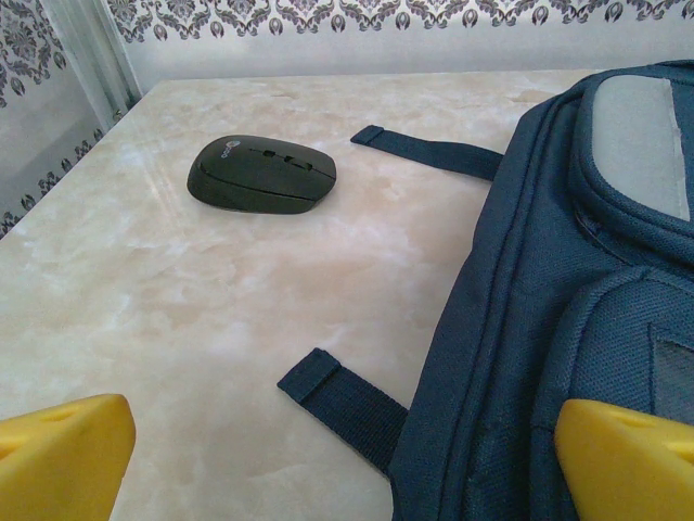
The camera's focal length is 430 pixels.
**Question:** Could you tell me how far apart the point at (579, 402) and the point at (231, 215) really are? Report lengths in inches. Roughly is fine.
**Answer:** roughly 9 inches

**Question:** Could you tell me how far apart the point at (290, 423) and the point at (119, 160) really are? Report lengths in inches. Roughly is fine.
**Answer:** roughly 11 inches

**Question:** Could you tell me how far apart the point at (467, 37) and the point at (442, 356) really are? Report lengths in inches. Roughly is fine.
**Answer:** roughly 14 inches

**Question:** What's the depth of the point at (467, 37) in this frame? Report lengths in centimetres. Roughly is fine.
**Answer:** roughly 39 centimetres

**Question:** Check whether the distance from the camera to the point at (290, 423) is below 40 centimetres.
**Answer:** yes

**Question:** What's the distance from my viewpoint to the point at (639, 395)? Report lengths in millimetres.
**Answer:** roughly 103 millimetres

